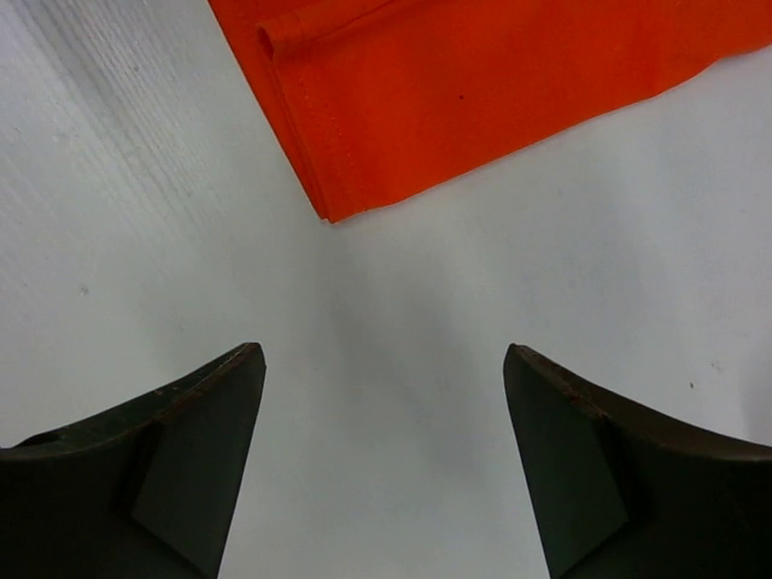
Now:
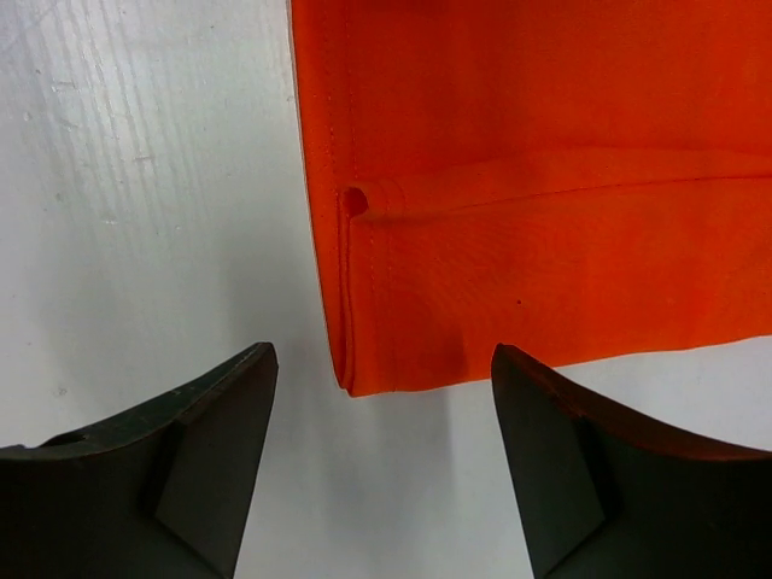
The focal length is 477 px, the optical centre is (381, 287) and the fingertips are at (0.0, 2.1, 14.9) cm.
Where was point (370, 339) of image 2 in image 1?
[328, 165]
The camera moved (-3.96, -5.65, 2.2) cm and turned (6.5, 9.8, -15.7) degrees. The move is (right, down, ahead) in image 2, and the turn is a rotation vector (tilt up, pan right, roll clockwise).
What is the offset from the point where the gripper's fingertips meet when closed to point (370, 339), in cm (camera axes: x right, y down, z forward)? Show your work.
Same point in image 1: (328, 165)
Lens distortion: small
Without the rotation = (328, 165) rotated by (-6.5, -9.8, 15.7) degrees = (275, 197)
Shift in y = 197 - 339 = -142 px
Pixels from centre = 197 - 287 = -90 px
Depth = (focal length · move down - pixels from centre · move ahead) / shift = (477 · (-5.65) - (-90) · 2.2) / (-142) = (-2695.05 - (-198)) / (-142) = -2497.05 / (-142) = 17.6 cm
Right of the camera = (x - centre x) · depth / focal length = (370 - 381) · 17.6 / 477 = -0.4 cm
Down from the camera = (y - centre y) · depth / focal length = (339 - 287) · 17.6 / 477 = 1.9 cm
From the fingertips = (right, down, depth) - fingertips = (-0.4, 1.9, 17.6) - (0.0, 2.1, 14.9) = (-0.4, -0.2, 2.7) cm
Between the fingers? no
